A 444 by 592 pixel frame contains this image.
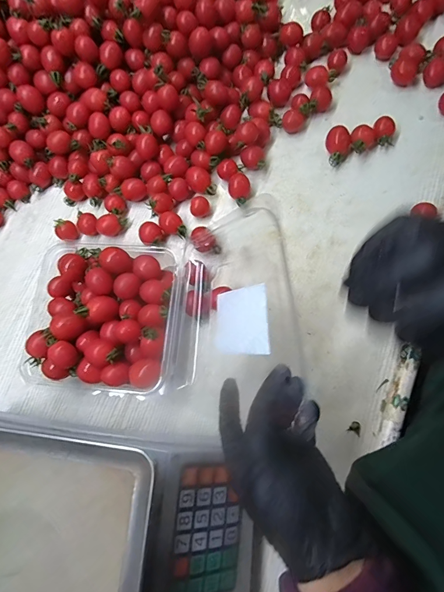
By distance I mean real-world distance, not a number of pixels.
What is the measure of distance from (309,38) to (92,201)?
0.374 m

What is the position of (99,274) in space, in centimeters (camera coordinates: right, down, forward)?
(-13.6, -2.4, 37.7)

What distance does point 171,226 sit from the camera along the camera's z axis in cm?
43.7

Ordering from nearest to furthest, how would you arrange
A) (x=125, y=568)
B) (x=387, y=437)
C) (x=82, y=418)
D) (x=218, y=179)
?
(x=125, y=568) < (x=387, y=437) < (x=82, y=418) < (x=218, y=179)

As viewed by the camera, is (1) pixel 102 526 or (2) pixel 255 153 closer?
(1) pixel 102 526

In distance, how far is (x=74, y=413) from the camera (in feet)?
1.346

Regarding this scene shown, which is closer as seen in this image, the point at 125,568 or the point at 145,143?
the point at 125,568

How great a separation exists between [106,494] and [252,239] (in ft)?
1.024

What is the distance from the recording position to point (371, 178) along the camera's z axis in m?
0.428

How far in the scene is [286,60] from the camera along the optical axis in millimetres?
480

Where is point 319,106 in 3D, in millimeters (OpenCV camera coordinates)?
(130, -255, 456)

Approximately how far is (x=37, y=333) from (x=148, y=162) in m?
0.260

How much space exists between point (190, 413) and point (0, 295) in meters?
0.315

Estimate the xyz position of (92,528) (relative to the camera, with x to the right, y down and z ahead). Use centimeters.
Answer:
(-10.7, 19.3, 28.1)

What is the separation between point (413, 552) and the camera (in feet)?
0.722

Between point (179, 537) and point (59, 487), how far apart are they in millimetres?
113

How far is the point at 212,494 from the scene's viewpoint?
31.7 centimetres

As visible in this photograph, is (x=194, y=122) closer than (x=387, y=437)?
No

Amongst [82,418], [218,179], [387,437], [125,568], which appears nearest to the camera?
[125,568]

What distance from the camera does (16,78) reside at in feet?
1.510

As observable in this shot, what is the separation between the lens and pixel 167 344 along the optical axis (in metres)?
0.360

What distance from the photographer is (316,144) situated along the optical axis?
1.495 feet

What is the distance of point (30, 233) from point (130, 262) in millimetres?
210
